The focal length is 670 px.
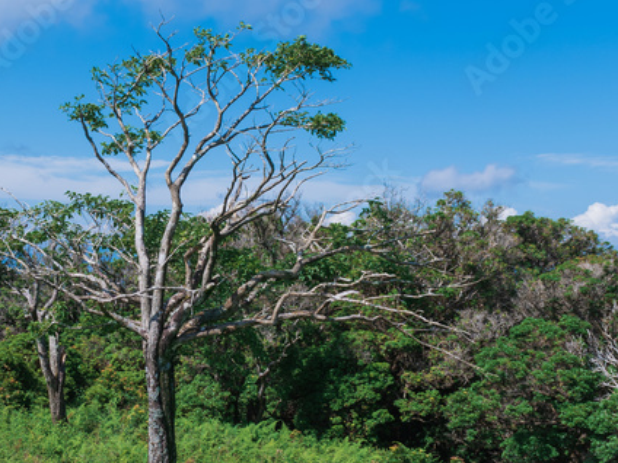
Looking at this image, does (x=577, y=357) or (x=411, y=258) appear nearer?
(x=411, y=258)

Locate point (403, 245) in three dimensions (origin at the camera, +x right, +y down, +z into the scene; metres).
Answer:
(1.80, 0.34, 14.67)

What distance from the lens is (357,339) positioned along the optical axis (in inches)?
897

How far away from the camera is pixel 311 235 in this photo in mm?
12210

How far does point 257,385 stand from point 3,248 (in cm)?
1228

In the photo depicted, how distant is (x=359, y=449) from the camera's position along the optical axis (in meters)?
20.2

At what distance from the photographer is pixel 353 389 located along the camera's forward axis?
72.7 ft

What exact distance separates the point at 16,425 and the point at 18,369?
3.93 meters

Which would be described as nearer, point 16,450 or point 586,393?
point 16,450

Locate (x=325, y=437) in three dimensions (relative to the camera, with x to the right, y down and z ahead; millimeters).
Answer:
(456, 6842, 22280)

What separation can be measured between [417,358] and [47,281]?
47.2ft

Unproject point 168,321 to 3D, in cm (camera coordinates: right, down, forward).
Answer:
(-249, 159, 1149)

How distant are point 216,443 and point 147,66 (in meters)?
10.4

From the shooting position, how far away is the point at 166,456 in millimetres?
11163

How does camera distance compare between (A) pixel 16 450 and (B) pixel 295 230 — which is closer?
(A) pixel 16 450

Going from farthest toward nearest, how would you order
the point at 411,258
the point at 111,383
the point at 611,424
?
the point at 111,383, the point at 611,424, the point at 411,258

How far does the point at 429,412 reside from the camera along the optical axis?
863 inches

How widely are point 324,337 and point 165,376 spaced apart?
1219cm

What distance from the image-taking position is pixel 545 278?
24.0m

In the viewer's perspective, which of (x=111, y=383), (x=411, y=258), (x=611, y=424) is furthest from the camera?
(x=111, y=383)

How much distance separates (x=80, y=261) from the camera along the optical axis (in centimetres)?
1290

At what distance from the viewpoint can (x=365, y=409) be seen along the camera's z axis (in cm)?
2336

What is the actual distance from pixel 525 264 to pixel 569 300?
4.18 meters
